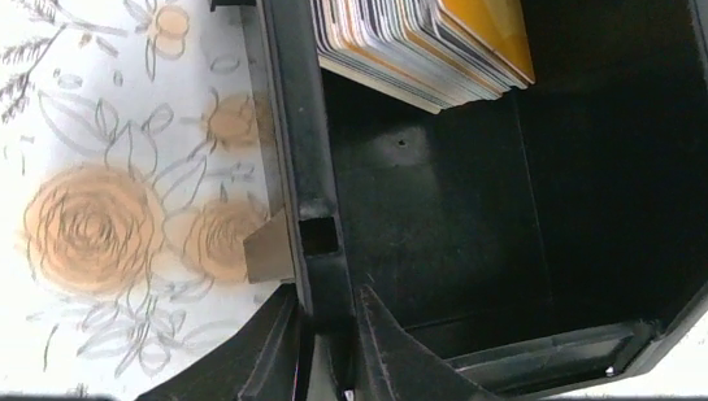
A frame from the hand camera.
Can you tell how far the surface at (156, 40) is from the camera? Tell me briefly.
About 18.0 centimeters.
The surface at (468, 127) and the surface at (425, 118): distance? Tell me briefly.
approx 1.7 centimeters
Work out how far the surface at (606, 364) is from the camera's viewpoint. Tell me briefly.
Its depth is about 17.0 centimeters.
